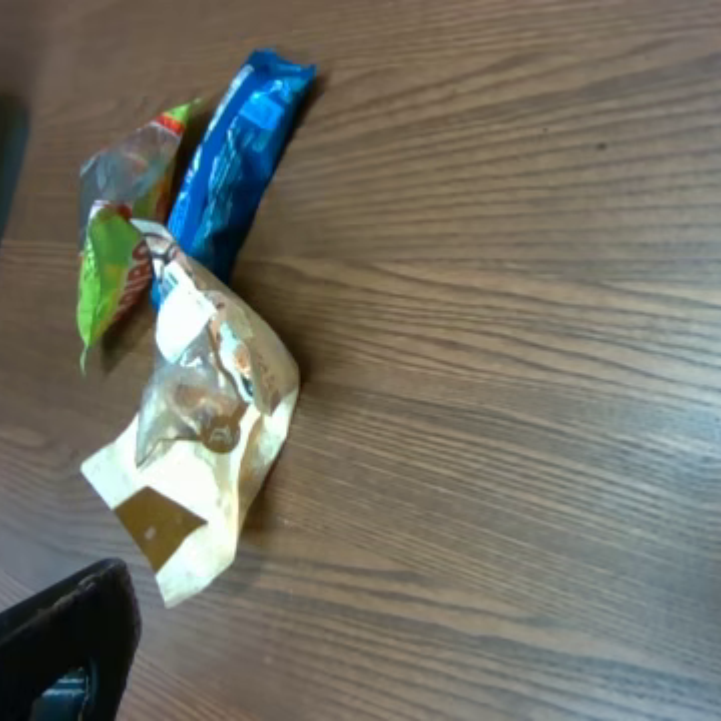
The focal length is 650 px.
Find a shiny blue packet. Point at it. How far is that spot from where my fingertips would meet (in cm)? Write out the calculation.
Where the fingertips would meet: at (445, 596), depth ≈ 9.5 cm
Shiny blue packet: at (241, 149), depth ≈ 41.1 cm
Ahead = object depth - fingertip depth = 41.1 - 9.5 = 31.6 cm
Right of the fingertips ≈ -13.0 cm
Down from the fingertips ≈ -16.7 cm
Distance = √(ahead² + right² + down²) = √(31.6² + (-13.0)² + (-16.7)²) = 38.0 cm
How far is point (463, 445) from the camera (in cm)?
34.3
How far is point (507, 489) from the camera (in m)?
0.328
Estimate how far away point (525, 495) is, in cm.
32.2
